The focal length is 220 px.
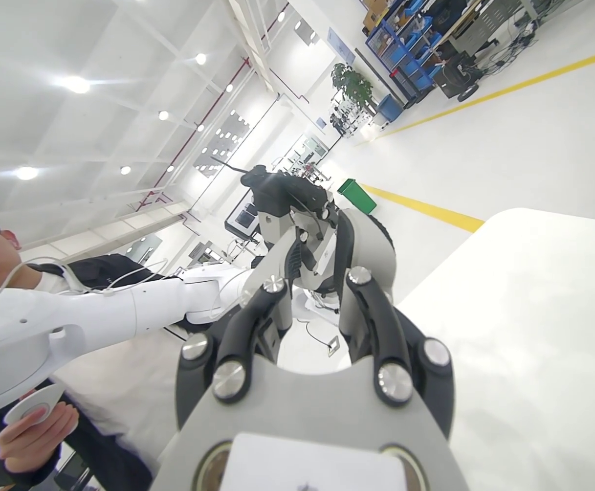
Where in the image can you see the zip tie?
(226, 163)

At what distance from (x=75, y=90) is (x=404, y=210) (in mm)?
8296

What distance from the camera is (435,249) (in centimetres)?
152.1

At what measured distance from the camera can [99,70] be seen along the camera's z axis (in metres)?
5.64

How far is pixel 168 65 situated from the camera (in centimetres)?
662.1

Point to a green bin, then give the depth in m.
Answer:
[356, 194], 2.663 m

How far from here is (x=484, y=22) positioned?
97.27 inches

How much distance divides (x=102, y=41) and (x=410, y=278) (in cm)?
841.0

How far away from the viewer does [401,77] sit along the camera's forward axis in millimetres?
4466

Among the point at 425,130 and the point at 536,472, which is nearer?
the point at 536,472

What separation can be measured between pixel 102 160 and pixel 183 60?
411.8 cm

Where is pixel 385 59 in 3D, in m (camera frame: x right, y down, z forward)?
(1.980, -4.199, 4.394)

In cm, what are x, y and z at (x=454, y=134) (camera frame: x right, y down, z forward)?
(184.4, -130.5, 229.7)

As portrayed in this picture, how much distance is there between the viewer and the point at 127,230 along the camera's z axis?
862.5 centimetres

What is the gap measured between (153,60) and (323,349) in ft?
29.05

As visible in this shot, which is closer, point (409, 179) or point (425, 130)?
point (409, 179)

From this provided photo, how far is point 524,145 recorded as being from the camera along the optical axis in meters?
1.38

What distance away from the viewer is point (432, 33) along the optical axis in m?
3.63

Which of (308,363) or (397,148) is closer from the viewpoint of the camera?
(308,363)
